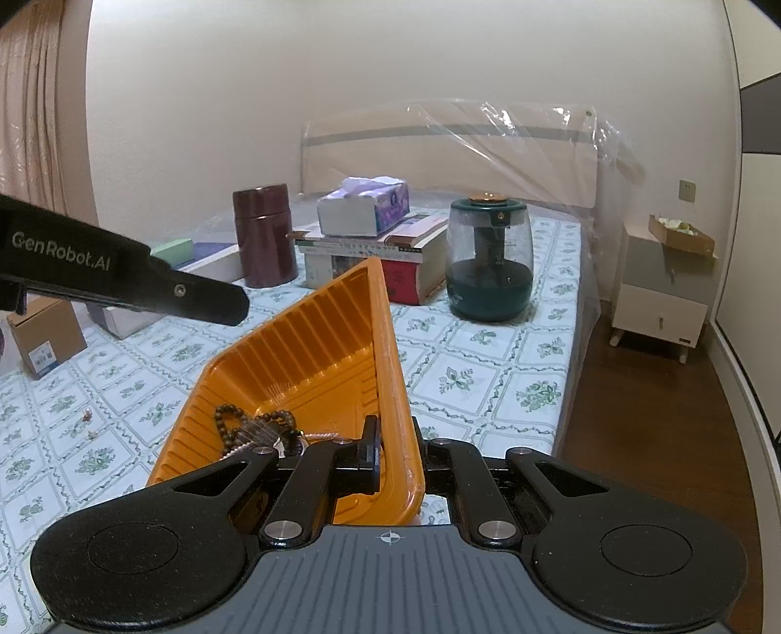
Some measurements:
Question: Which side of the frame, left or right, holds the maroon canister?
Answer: left

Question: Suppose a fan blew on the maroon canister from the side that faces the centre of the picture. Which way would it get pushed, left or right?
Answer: left

